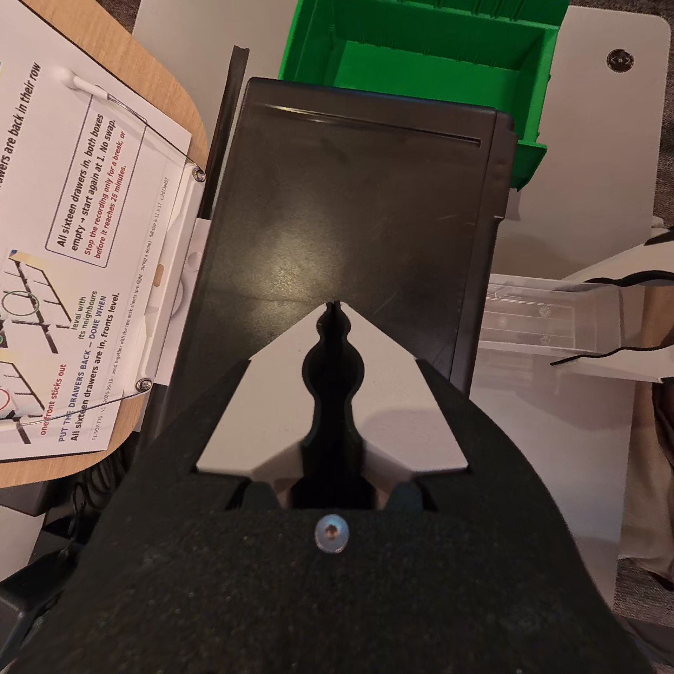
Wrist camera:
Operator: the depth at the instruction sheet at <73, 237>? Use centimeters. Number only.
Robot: 20.2
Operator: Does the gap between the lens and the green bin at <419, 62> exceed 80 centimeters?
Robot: no
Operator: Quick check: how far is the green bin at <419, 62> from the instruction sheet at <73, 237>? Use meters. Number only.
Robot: 0.477
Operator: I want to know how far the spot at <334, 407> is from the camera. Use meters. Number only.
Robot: 0.148
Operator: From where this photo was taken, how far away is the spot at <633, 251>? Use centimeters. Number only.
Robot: 19.6
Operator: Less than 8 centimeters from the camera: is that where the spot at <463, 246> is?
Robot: no
